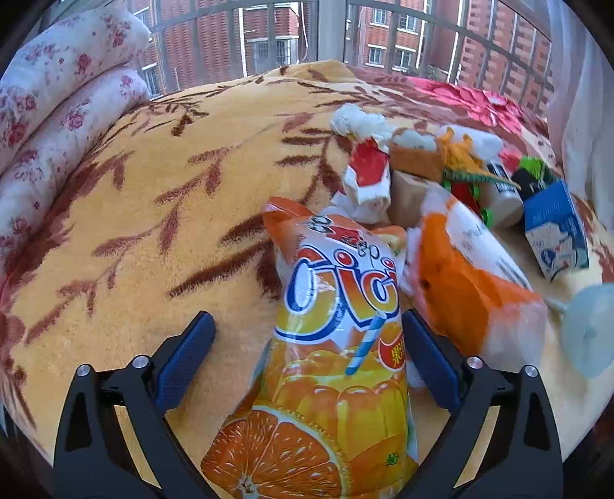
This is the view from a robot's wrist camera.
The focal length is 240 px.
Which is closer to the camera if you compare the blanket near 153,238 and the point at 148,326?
point at 148,326

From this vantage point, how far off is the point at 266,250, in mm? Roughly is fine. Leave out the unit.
144

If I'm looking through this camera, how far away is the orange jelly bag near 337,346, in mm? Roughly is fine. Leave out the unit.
72

